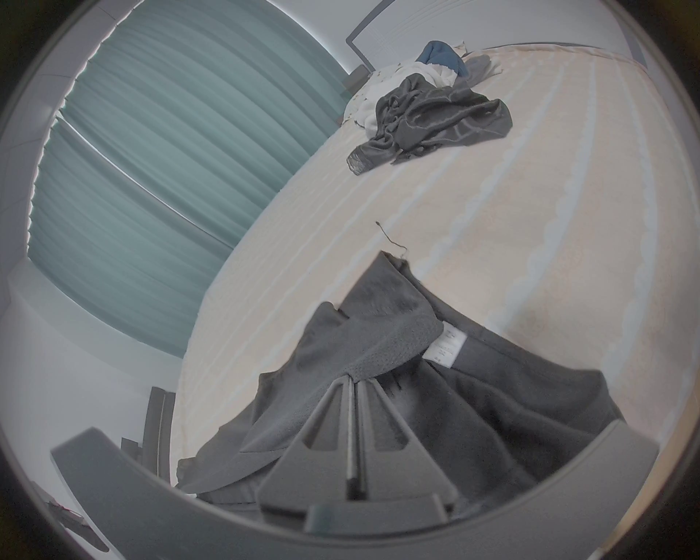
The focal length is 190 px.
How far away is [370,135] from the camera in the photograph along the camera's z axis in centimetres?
38.5

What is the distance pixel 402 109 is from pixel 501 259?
1.043 feet

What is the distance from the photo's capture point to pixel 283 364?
0.721ft

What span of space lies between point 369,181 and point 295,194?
467 millimetres

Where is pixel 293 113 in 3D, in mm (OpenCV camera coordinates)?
(-429, -1272, 1117)

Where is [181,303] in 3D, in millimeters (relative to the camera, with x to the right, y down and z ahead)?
(-1671, 225, 1487)

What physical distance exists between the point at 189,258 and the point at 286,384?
177.7 centimetres

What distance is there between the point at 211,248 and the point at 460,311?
180.1 cm

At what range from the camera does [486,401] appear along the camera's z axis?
0.250 feet

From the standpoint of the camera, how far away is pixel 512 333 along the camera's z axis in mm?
94

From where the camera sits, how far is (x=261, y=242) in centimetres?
63.8

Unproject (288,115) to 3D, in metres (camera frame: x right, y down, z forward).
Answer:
(-0.460, -1.248, 1.113)

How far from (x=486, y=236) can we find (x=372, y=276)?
0.355 ft

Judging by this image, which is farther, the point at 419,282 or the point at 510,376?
the point at 419,282

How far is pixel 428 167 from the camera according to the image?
0.230 m

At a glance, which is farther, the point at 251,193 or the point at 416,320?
the point at 251,193

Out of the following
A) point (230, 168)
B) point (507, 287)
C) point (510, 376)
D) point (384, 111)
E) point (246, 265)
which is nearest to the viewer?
point (510, 376)

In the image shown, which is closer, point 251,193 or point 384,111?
point 384,111

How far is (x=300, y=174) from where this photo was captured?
2.892ft

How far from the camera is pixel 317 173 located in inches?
24.61

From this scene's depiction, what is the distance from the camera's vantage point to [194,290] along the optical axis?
1494 mm

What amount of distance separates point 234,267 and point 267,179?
0.894 metres

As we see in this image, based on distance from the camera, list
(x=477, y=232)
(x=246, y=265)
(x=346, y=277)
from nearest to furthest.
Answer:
(x=477, y=232) → (x=346, y=277) → (x=246, y=265)
